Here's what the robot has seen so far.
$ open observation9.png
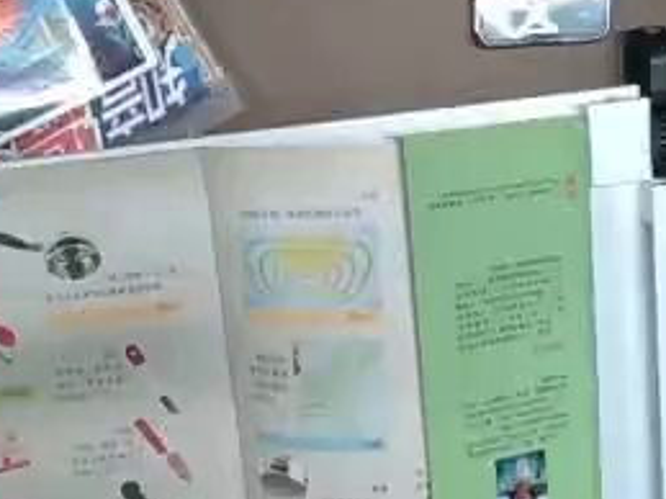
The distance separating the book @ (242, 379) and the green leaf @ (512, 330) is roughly 4.8 inches.
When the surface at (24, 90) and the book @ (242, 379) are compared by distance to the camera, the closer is the book @ (242, 379).
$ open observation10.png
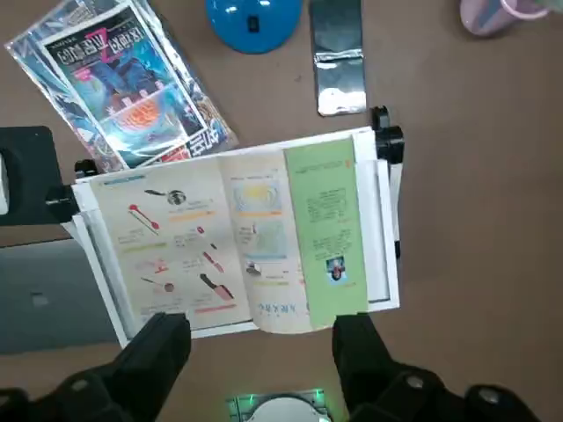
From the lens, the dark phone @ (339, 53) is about 20.0 inches away.
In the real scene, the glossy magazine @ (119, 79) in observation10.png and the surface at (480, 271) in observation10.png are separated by 26.8 inches, point to point.
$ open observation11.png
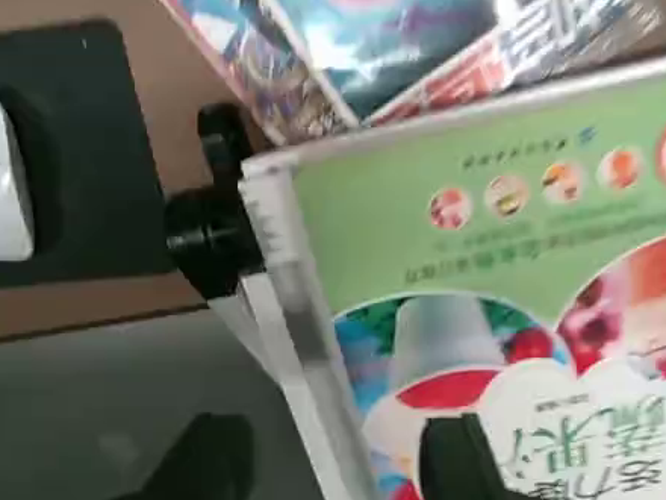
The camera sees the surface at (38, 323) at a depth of 17.2 inches.
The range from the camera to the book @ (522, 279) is 8.8 inches.
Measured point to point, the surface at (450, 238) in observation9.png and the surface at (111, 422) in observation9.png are 7.1 inches apart.
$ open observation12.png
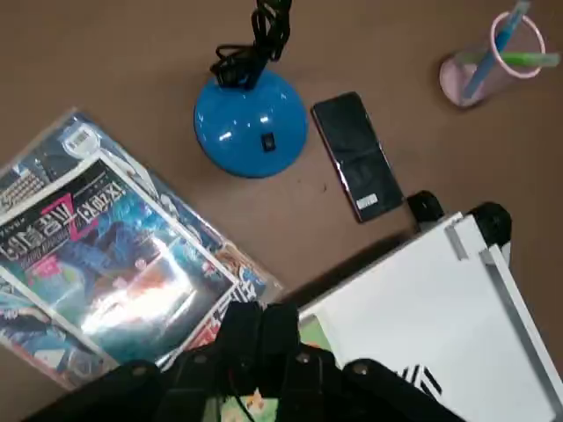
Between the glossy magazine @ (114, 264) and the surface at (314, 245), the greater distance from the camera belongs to the surface at (314, 245).
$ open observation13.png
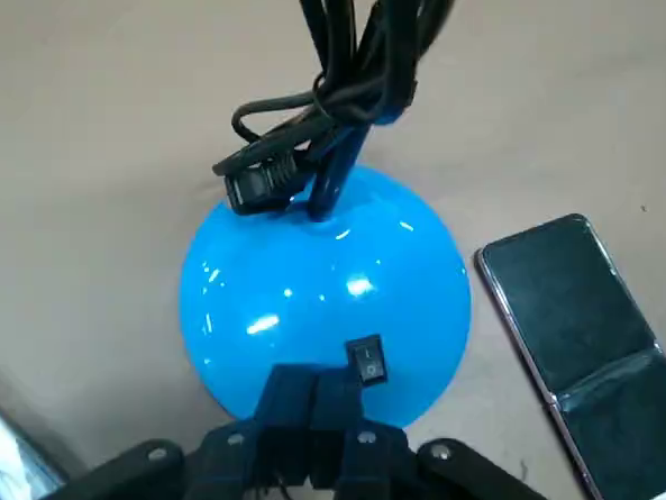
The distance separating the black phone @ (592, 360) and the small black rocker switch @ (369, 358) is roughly 4.9 inches.
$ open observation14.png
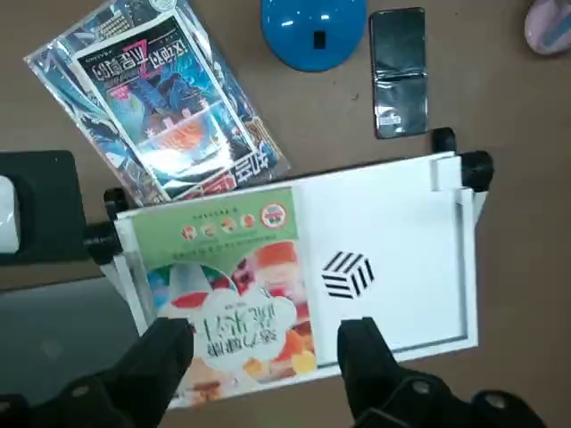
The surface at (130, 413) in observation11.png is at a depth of 17.6 inches.
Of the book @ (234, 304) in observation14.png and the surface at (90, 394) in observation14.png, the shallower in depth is the surface at (90, 394) in observation14.png.
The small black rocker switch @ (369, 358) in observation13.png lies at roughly 6.8 inches from the camera.
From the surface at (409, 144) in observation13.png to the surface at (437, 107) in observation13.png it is 1.3 inches.
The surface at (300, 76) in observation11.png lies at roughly 13.3 inches from the camera.
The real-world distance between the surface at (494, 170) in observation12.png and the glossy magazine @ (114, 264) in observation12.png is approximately 21.5 inches.
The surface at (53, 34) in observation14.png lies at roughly 17.3 inches from the camera.
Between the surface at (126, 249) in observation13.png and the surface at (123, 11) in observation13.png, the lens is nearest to the surface at (126, 249) in observation13.png.
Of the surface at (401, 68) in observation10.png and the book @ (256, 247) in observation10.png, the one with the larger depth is the surface at (401, 68) in observation10.png.
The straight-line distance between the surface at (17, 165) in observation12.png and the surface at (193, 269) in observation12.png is 8.0 inches.
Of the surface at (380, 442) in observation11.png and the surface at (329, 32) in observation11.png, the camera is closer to the surface at (380, 442) in observation11.png.
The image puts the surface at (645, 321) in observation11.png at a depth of 9.2 inches.
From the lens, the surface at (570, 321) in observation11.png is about 9.1 inches away.
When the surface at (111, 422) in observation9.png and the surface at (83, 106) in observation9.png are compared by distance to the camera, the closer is the surface at (111, 422) in observation9.png.
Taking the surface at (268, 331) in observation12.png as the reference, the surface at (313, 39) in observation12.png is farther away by 13.5 inches.
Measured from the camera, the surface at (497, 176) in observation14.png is 20.9 inches away.
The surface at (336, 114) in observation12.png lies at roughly 17.7 inches from the camera.
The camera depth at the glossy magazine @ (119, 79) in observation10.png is 19.5 inches.
